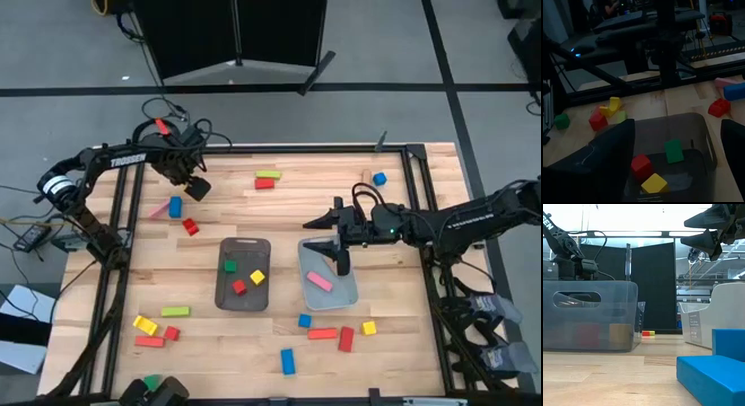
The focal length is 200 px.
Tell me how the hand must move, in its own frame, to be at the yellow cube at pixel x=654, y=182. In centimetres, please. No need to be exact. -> 2 centimeters to the left, 17 centimeters down, 13 centimeters forward
